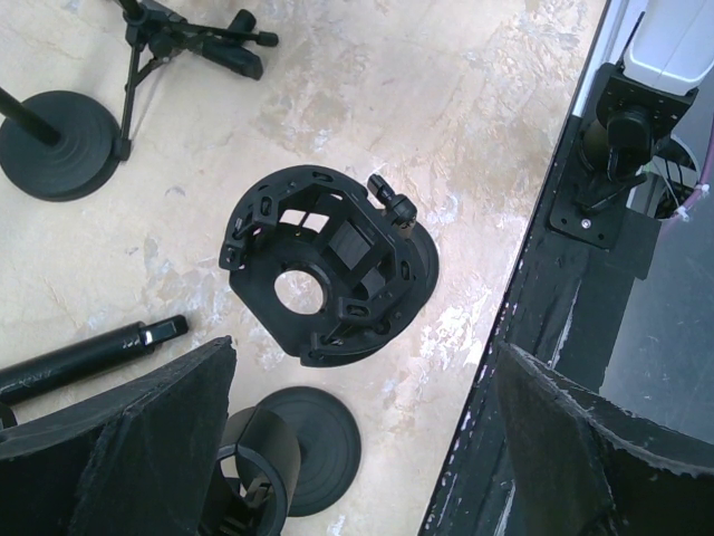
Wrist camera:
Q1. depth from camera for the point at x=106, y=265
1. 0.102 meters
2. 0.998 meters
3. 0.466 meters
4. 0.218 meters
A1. 3

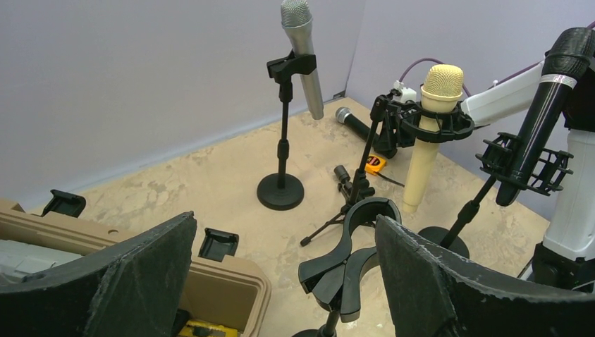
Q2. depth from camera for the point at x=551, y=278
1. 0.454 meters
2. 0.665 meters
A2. 1

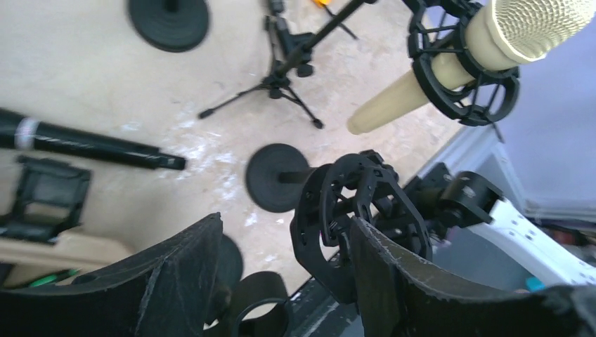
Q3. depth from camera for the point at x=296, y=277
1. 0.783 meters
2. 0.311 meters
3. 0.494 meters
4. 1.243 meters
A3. 3

